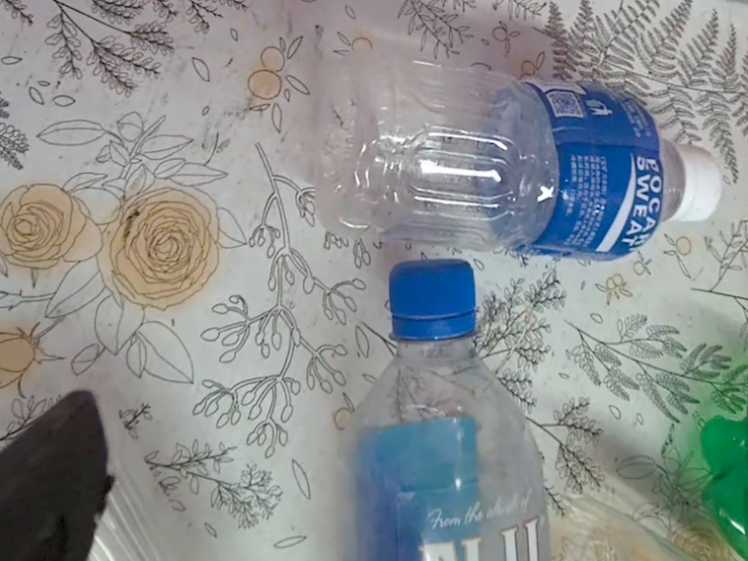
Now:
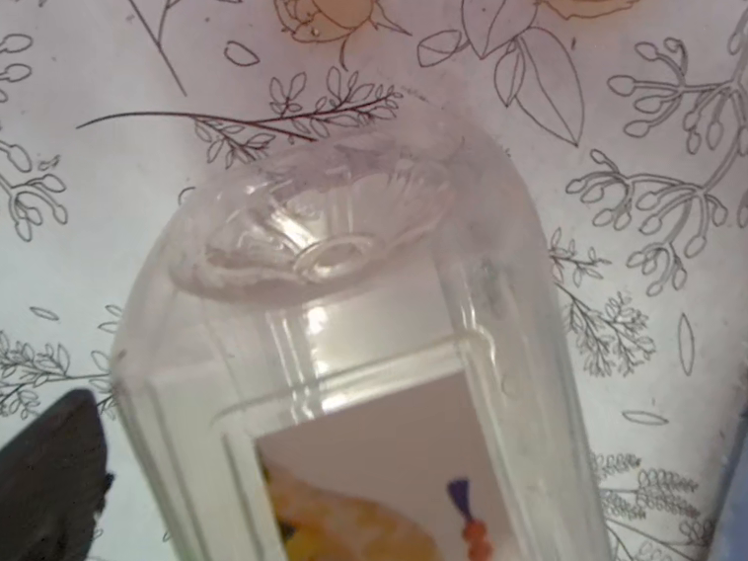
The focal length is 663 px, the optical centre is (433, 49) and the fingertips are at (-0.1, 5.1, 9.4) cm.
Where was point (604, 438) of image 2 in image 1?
out of view
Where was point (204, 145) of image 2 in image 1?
out of view
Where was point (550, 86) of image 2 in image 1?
[165, 353]
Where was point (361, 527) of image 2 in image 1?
out of view
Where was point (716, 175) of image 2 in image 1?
[286, 364]
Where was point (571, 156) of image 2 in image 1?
[191, 390]
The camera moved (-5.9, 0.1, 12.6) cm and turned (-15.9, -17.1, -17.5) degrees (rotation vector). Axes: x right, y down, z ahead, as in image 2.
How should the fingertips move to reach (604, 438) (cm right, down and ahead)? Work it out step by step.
Same point in image 1: out of view, so can't triangulate
Depth by eye ≈ 15.2 cm
Right of the camera ≈ 3.9 cm
Down from the camera ≈ 8.3 cm
From the fingertips = (right, down, depth) − fingertips = (3.9, 8.3, 15.2) − (-0.1, 5.1, 9.4) = (4.0, 3.2, 5.8) cm
If I closed now, would that point be between the fingertips? no
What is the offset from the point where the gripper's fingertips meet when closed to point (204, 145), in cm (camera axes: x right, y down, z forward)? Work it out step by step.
Same point in image 1: out of view, so can't triangulate
Depth by eye ≈ 13.5 cm
Right of the camera ≈ -4.7 cm
Down from the camera ≈ 1.8 cm
From the fingertips = (right, down, depth) − fingertips = (-4.7, 1.8, 13.5) − (-0.1, 5.1, 9.4) = (-4.6, -3.3, 4.1) cm
If I closed now, would that point be between the fingertips? no
